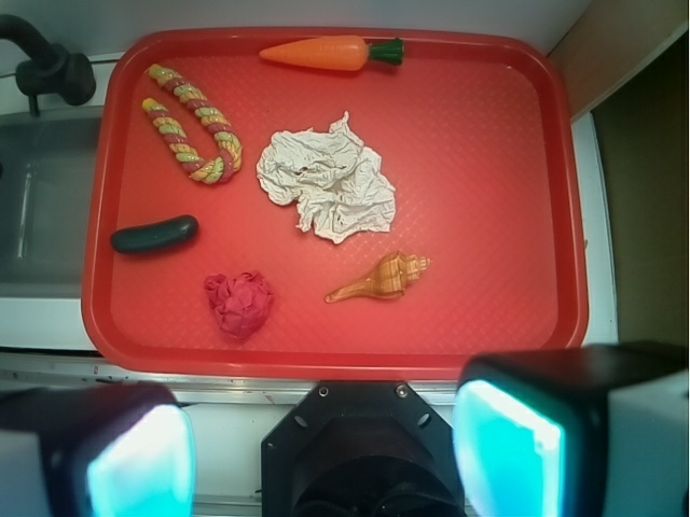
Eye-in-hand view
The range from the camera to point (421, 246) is 27.4cm.
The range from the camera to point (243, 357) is 25.9cm.
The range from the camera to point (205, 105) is 28.0cm.
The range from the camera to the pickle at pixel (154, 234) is 25.7cm.
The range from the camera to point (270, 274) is 27.0cm.
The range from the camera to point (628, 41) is 21.8cm.
